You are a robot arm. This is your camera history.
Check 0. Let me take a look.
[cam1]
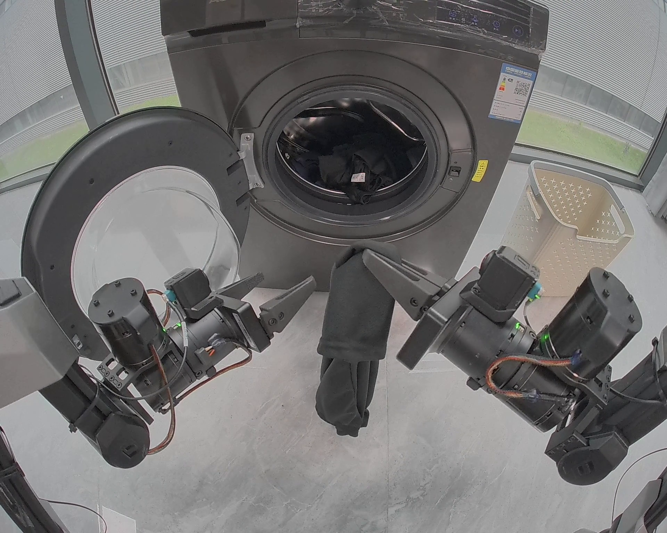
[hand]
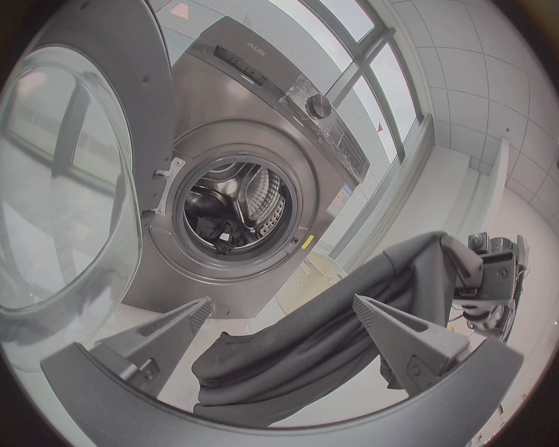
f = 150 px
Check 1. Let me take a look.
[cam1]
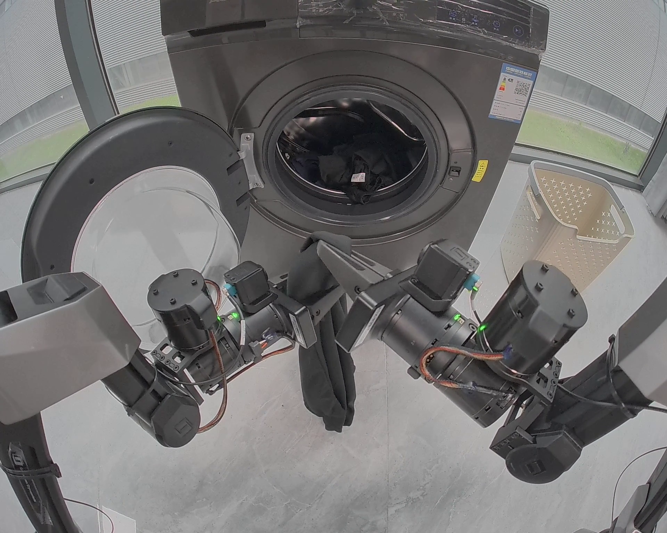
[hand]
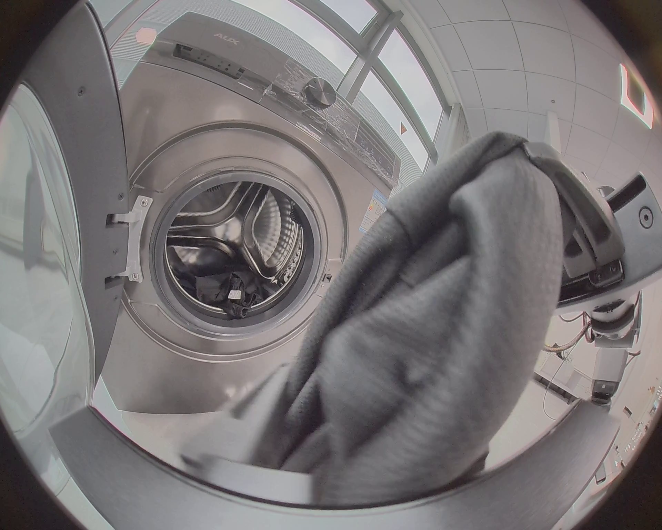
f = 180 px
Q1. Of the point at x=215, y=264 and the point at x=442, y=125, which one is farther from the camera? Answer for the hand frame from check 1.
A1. the point at x=442, y=125

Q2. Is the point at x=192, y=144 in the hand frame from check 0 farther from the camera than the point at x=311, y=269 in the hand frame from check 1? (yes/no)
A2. no

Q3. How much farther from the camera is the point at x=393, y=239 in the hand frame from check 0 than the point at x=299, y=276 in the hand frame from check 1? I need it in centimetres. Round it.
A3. 163 cm

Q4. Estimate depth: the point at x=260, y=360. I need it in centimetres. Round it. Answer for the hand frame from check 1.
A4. 39 cm

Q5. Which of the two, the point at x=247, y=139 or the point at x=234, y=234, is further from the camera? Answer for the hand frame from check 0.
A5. the point at x=234, y=234

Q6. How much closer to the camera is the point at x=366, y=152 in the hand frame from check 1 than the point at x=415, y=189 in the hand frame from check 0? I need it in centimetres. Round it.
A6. 161 cm

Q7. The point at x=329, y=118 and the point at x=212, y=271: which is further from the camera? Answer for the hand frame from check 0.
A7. the point at x=212, y=271

